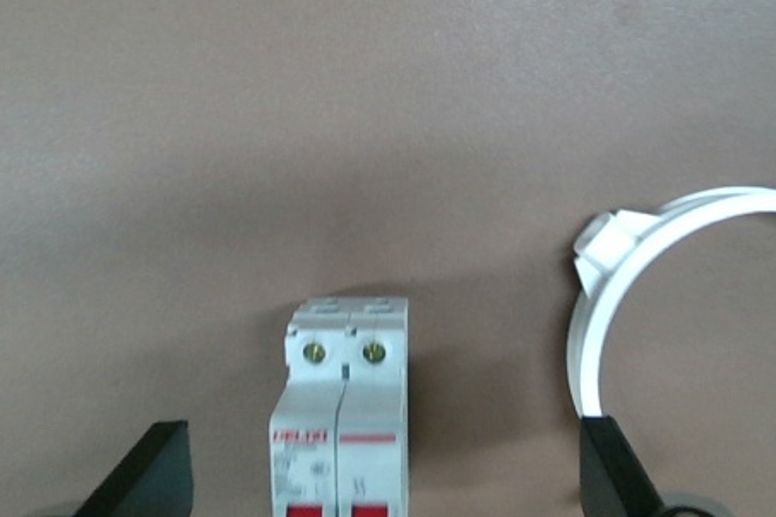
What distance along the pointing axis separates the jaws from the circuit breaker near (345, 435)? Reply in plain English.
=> Along the tool axis, the circuit breaker near (345, 435) sits beyond the tool tip by 0.5 inches.
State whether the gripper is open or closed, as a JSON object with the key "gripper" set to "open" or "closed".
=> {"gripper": "open"}
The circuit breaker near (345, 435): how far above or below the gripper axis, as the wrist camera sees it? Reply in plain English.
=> In the tool frame, the up-or-down offset from the tool line to the circuit breaker near (345, 435) is 0.3 inches down.
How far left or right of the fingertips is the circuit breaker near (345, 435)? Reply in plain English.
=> Compared with the fingertips, the circuit breaker near (345, 435) sits off to the side by 0.4 inches left.
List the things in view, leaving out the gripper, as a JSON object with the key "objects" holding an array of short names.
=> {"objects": ["white circuit breaker", "white ring-shaped part", "brown surface"]}
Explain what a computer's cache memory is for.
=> Cache memory keeps frequently used data close to the processor so it can be accessed faster.
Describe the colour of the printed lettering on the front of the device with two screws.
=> Red lettering
